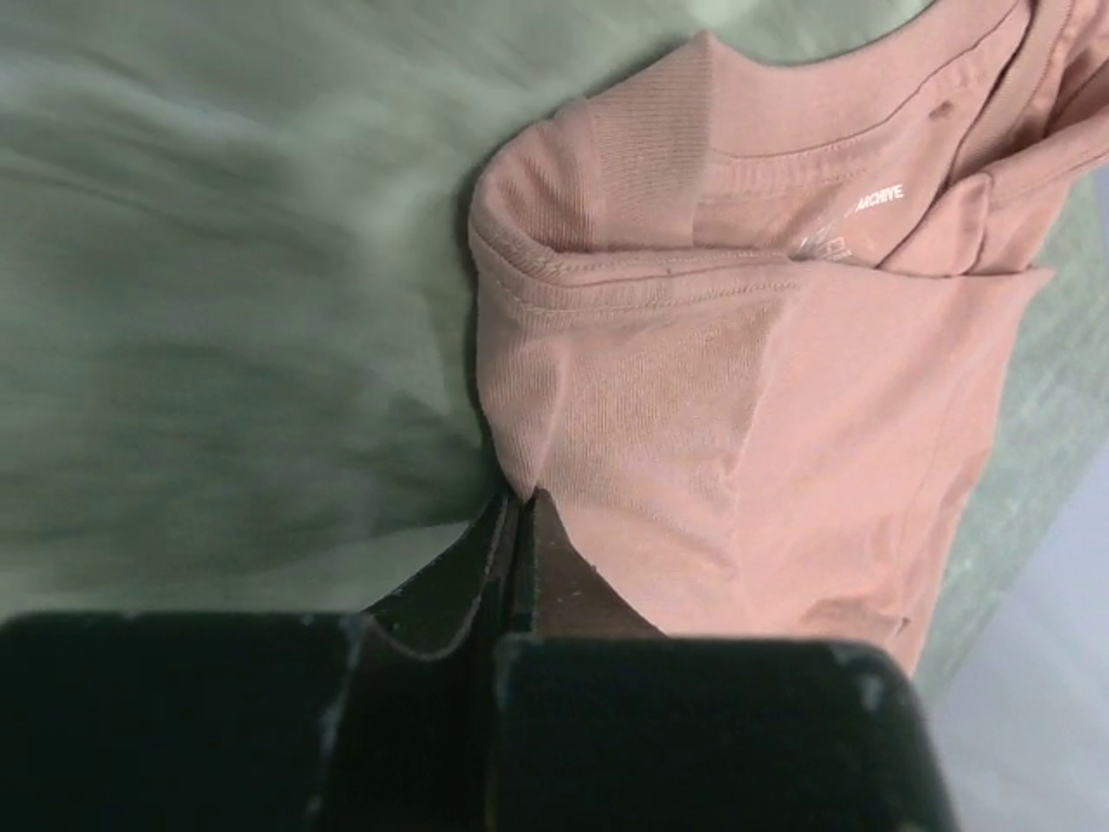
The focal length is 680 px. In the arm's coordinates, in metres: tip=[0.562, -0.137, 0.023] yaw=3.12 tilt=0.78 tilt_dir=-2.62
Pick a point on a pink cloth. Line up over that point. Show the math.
Pink cloth: pixel (756, 286)
Spot straight below the gripper: (520, 497)
Gap right in the image: about 0.061 m
Gap up in the image: about 0.038 m
Image right, in the arm's axes = (cos(yaw), sin(yaw)) = (cos(3.12), sin(3.12)) = (-1.000, 0.022)
Image up, in the arm's axes = (-sin(yaw), cos(yaw)) = (-0.022, -1.000)
Move = gap right * image right + gap up * image up = 0.061 * (-1.000, 0.022) + 0.038 * (-0.022, -1.000) = (-0.062, -0.037) m
New position = tip + move = (0.562, -0.137) + (-0.062, -0.037) = (0.500, -0.174) m
Length of the move = sqrt((-0.062)^2 + (-0.037)^2) = 0.072 m
Lined up already (within 0.02 m)? 0.072 >= 0.02, so no
